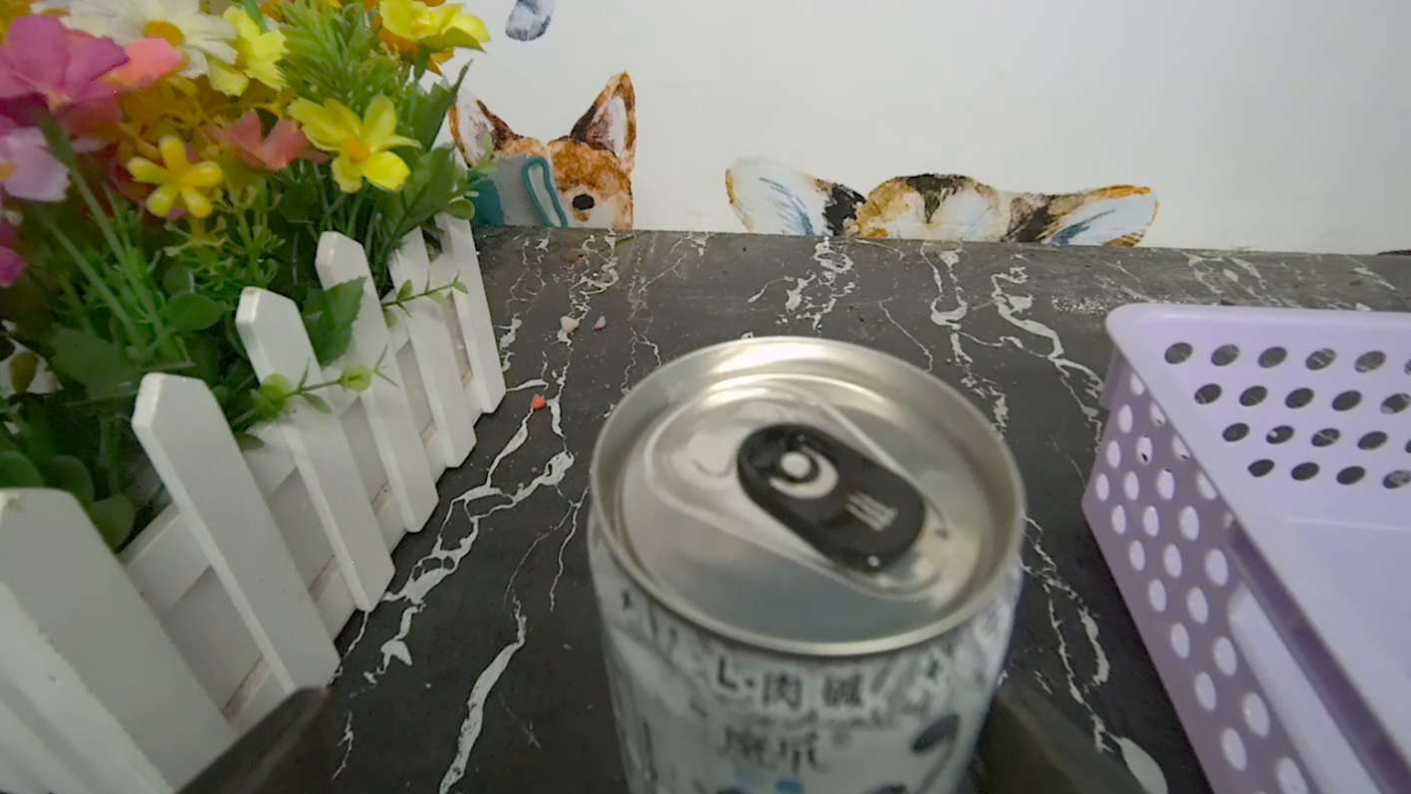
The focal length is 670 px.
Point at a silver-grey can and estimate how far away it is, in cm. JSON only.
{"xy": [809, 746], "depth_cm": 6.9}
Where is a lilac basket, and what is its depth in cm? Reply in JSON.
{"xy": [1366, 489], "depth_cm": 24.2}
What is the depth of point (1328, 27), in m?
0.393
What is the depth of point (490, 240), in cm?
50.6
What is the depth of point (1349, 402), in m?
0.232
